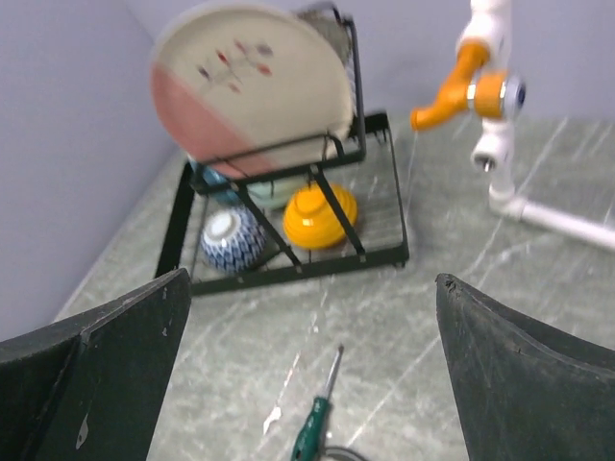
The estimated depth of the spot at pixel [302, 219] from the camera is 64.8 cm.
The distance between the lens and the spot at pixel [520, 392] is 8.1 cm.
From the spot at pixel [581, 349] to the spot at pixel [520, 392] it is 1.5 cm.
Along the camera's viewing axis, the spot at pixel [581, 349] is 7.8 cm out.
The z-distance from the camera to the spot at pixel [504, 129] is 46.5 cm.
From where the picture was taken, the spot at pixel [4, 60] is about 72.9 cm away.
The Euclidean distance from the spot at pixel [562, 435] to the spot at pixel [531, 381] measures 1.1 cm.
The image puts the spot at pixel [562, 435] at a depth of 6.7 cm.
